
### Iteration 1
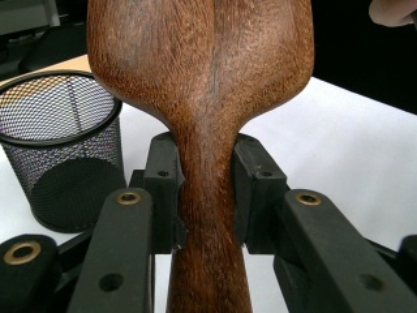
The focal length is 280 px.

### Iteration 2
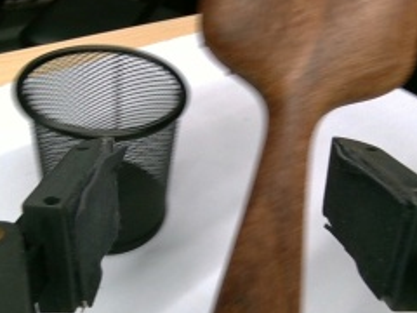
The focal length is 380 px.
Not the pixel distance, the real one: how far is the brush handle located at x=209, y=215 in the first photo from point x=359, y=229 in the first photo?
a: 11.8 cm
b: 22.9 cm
b
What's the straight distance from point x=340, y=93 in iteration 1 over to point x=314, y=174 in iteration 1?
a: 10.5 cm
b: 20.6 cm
b
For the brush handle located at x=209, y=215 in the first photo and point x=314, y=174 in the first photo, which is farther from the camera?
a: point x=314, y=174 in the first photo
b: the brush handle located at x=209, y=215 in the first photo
a
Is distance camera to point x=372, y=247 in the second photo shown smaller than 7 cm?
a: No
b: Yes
a
